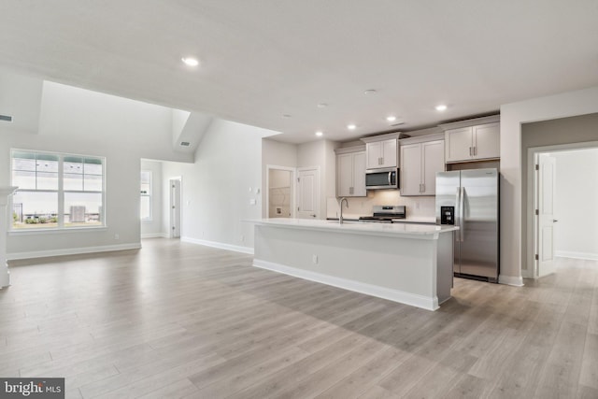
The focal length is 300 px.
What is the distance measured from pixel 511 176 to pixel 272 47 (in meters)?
3.94

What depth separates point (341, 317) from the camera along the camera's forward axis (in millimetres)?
3188

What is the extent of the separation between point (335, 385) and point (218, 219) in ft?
22.0

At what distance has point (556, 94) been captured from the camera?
4086 millimetres

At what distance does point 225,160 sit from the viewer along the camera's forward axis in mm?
7973

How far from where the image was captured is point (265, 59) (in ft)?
9.99

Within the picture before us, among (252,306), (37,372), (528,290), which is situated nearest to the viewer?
(37,372)

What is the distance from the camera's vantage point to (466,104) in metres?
4.45

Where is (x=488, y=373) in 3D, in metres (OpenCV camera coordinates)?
(1.35, 1.24, 2.14)

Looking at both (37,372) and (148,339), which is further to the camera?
(148,339)

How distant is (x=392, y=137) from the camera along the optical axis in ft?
20.0

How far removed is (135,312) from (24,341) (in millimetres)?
908

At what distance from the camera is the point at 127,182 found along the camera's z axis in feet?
25.7

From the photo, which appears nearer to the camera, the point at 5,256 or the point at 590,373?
the point at 590,373

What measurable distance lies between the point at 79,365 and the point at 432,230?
3502 mm

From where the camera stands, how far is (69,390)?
6.30 feet

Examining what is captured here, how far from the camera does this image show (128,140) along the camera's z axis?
308 inches

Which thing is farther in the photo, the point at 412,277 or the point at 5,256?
the point at 5,256

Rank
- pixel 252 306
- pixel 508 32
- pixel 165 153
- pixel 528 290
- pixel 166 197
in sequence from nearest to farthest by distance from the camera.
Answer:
pixel 508 32 < pixel 252 306 < pixel 528 290 < pixel 165 153 < pixel 166 197

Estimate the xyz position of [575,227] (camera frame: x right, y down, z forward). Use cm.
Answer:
(597, 61, 651)

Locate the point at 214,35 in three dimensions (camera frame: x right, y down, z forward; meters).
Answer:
(-0.73, -1.41, 2.61)

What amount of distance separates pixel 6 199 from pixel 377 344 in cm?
529

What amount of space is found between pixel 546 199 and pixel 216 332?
225 inches
